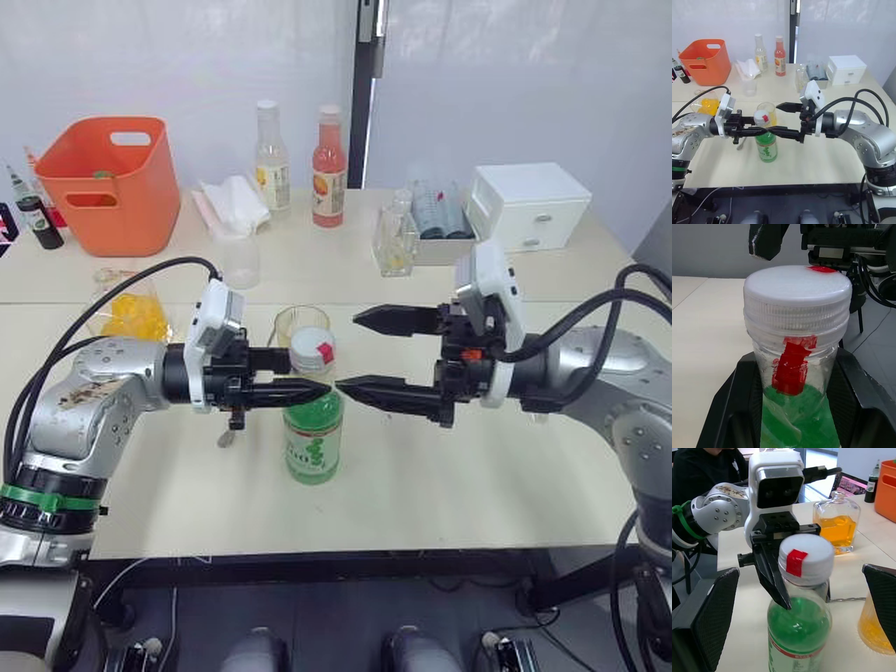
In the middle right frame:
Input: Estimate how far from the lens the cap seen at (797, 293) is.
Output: around 0.055 metres
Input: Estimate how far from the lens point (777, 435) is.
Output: around 0.092 metres
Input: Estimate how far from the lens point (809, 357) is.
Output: around 0.062 metres
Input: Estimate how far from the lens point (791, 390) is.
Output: around 0.069 metres
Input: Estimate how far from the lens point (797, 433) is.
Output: around 0.089 metres
